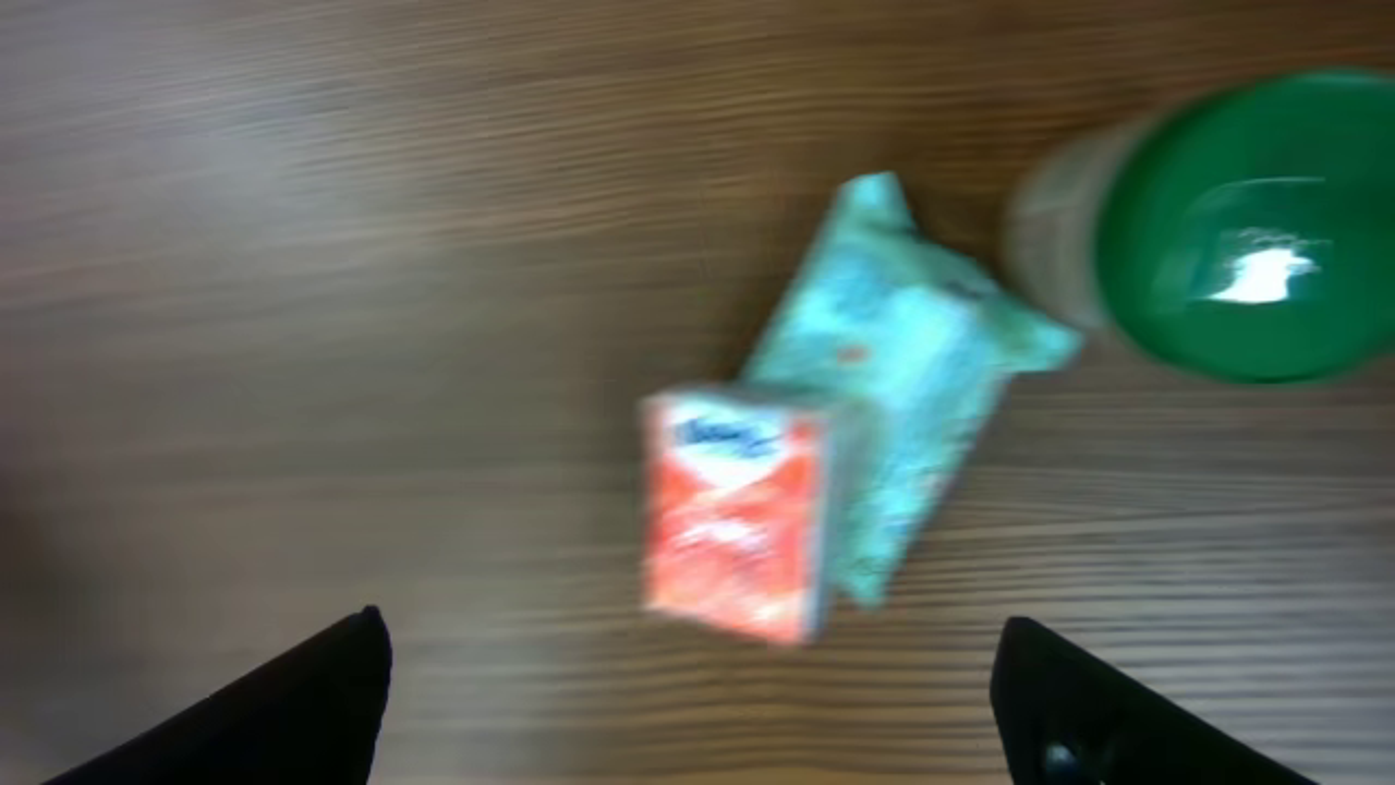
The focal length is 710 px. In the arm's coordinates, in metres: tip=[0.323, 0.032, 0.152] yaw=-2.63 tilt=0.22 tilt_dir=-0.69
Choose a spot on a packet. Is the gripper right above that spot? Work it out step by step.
Packet: at (899, 334)
Where the gripper would land: (723, 428)
Offset right in the picture ≈ 0.051 m
Offset up in the picture ≈ 0.026 m
Picture right, in the arm's axes = (cos(yaw), sin(yaw)) = (cos(-2.63), sin(-2.63)) = (-0.872, -0.490)
Picture up, in the arm's axes = (-sin(yaw), cos(yaw)) = (0.490, -0.872)
Move = offset right * picture right + offset up * picture up = 0.051 * (-0.872, -0.490) + 0.026 * (0.490, -0.872) = (-0.032, -0.048) m
New position = tip + move = (0.323, 0.032) + (-0.032, -0.048) = (0.291, -0.016) m
Length of the move = sqrt((-0.032)^2 + (-0.048)^2) = 0.058 m
Lined up (within 0.02 m)? 0.058 >= 0.02, so no
